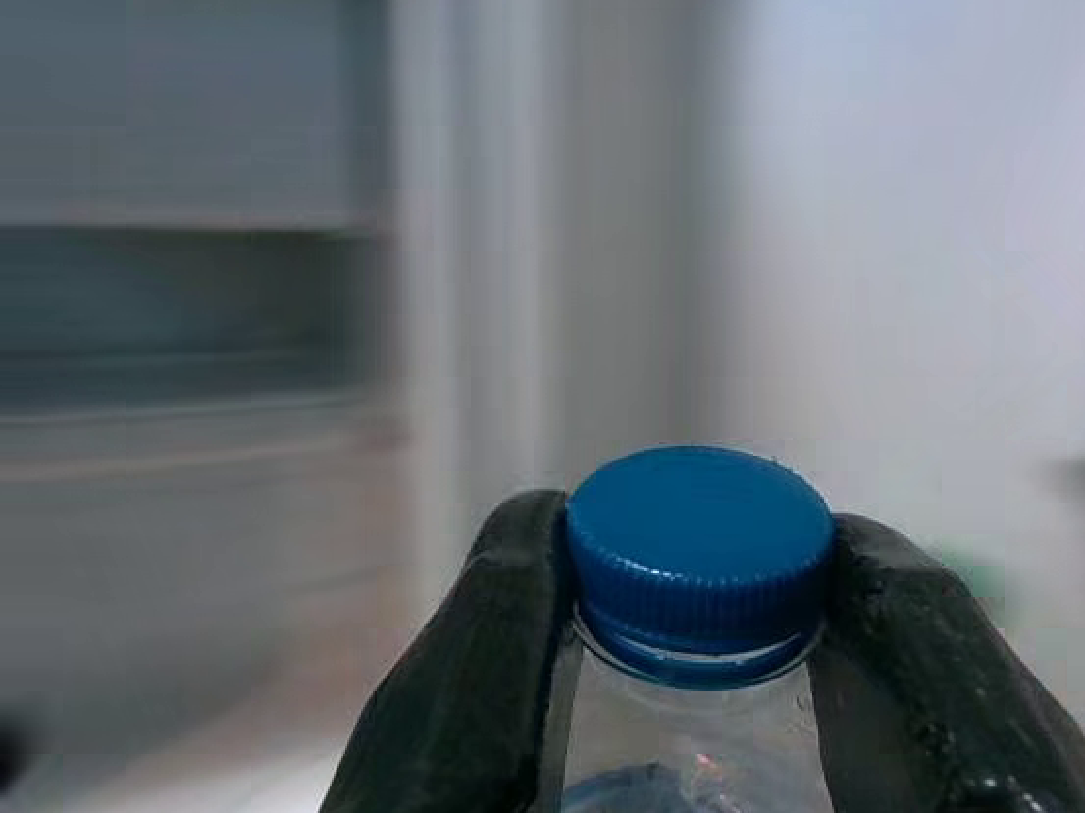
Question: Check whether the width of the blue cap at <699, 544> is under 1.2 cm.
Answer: No.

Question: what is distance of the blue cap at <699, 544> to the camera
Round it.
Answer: 8 cm.

